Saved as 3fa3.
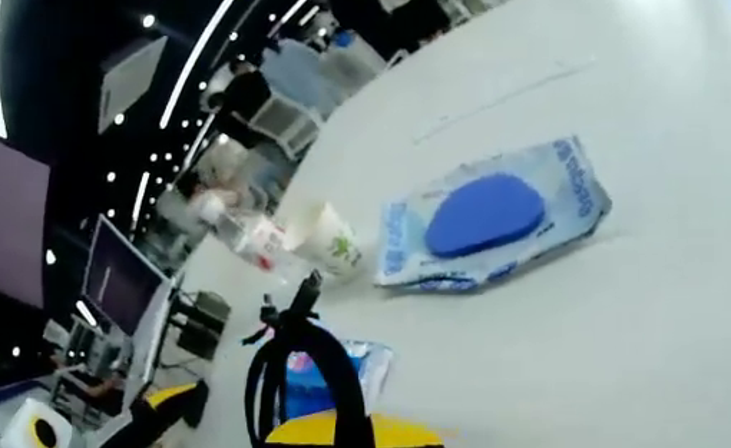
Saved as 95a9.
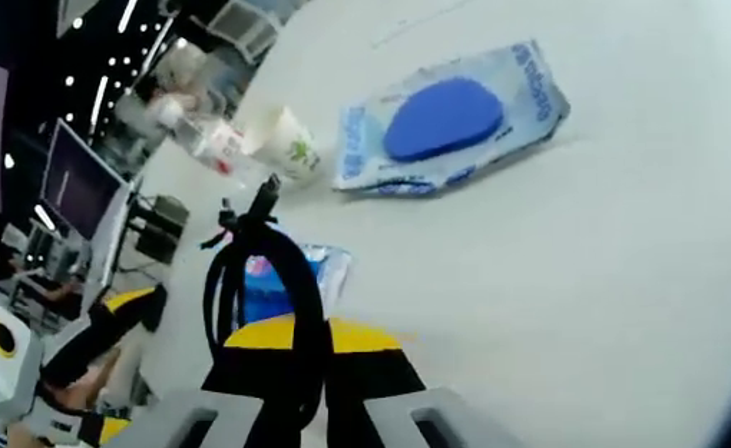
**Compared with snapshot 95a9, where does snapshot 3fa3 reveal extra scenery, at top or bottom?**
top

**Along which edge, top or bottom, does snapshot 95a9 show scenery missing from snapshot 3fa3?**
bottom

